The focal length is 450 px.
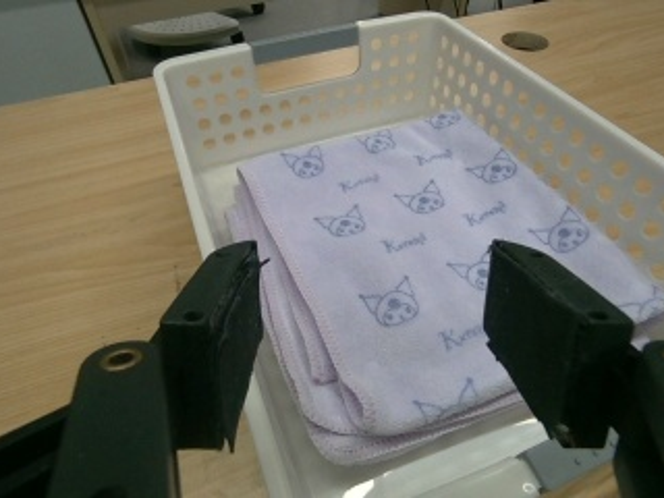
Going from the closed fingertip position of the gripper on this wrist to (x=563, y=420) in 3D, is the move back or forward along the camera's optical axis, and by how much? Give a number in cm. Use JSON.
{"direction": "back", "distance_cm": 3.9}

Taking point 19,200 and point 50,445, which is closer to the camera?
point 50,445

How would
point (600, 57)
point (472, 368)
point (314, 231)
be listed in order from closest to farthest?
1. point (472, 368)
2. point (314, 231)
3. point (600, 57)

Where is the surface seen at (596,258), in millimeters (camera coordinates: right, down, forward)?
(134, 5, 228)

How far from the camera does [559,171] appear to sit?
26.0cm

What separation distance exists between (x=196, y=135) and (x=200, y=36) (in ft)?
5.218

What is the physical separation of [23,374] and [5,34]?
121.0cm

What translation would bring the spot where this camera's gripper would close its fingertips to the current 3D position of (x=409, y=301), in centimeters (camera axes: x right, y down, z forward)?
(2.9, 1.8, 10.7)

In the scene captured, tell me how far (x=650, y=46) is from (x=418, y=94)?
11.62 inches

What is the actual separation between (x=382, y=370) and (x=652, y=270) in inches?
5.64

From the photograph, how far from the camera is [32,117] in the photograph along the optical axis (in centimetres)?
40.2

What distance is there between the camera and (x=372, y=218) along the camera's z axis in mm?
260

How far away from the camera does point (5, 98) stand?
3.813 feet

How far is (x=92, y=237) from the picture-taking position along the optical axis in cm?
29.6

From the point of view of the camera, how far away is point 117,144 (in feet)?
1.208

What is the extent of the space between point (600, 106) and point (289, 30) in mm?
1731

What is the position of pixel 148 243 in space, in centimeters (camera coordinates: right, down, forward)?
(-11.9, -0.3, 29.1)

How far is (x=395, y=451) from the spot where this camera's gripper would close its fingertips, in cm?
10.8

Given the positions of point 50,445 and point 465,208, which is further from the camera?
point 465,208

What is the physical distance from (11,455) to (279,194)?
0.225 metres

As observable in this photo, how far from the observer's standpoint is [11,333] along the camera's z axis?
24.8 cm

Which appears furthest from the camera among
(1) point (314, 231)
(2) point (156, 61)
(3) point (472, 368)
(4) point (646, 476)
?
(2) point (156, 61)

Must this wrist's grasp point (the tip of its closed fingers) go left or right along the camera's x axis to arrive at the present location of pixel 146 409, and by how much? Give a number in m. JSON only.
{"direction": "left", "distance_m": 0.032}

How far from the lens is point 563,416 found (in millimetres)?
74

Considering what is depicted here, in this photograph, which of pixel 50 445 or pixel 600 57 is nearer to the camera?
pixel 50 445

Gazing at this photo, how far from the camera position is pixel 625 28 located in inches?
19.77

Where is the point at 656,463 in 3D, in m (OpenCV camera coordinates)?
(0.043, 0.029, 0.060)
